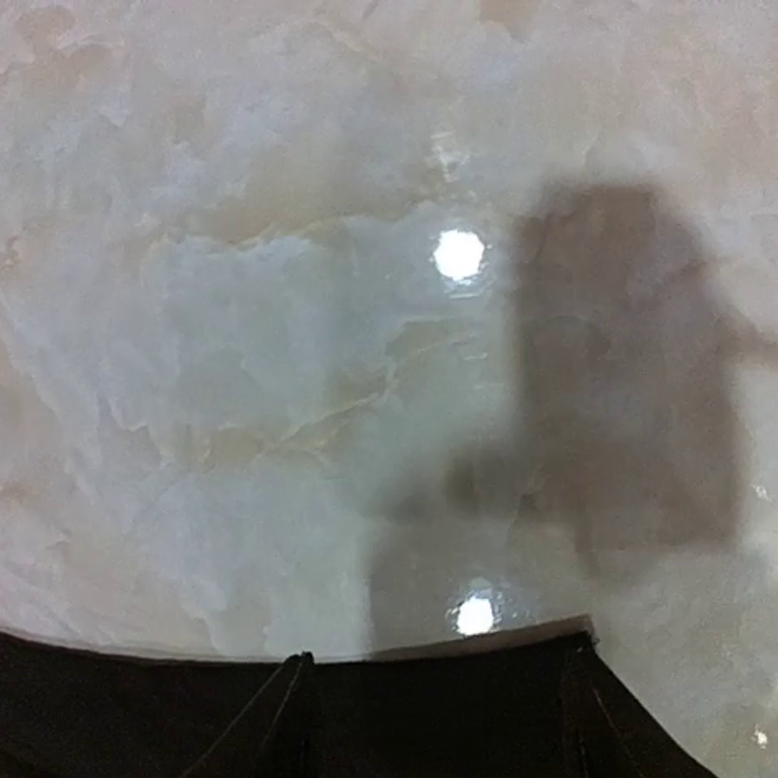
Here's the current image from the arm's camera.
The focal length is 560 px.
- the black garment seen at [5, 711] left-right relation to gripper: Left.
